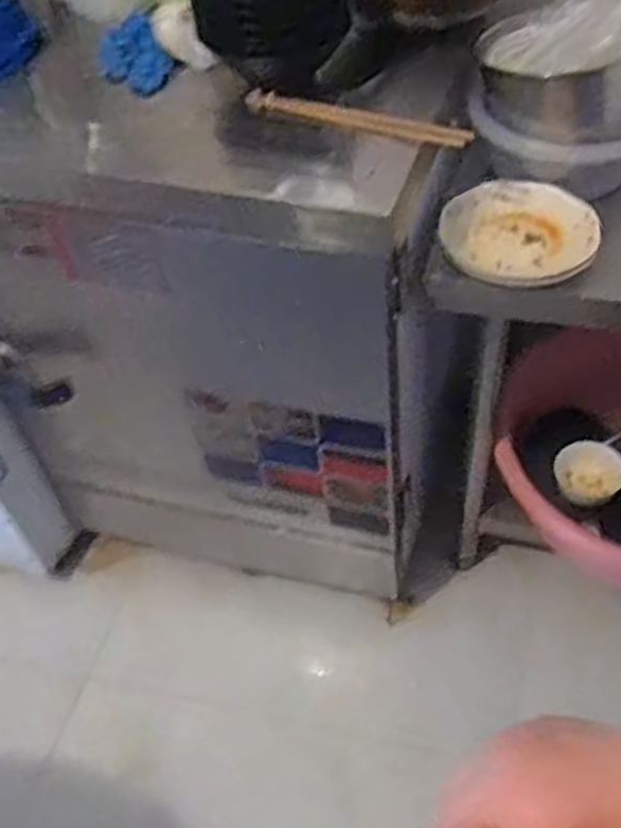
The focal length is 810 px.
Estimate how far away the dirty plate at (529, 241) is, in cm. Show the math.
Edge pixels: (437, 229), (601, 240)
True size ≈ 20.5 cm
Apparent size = sqrt((601 - 437)^2 + (240 - 229)^2) = 164 px
Distance = focal length * true size / apparent size = 810 * 20.5 / 164 = 101.2 cm
